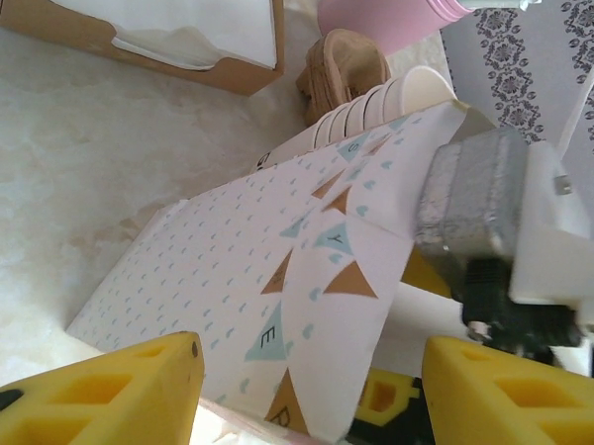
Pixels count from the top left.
Is the pink cup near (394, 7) closer to the image's left edge than to its right edge?
A. yes B. no
B.

A person stands in front of the camera, facing it. Which of their hands, left or right, is nearer to the pink cup?
A. right B. left
B.

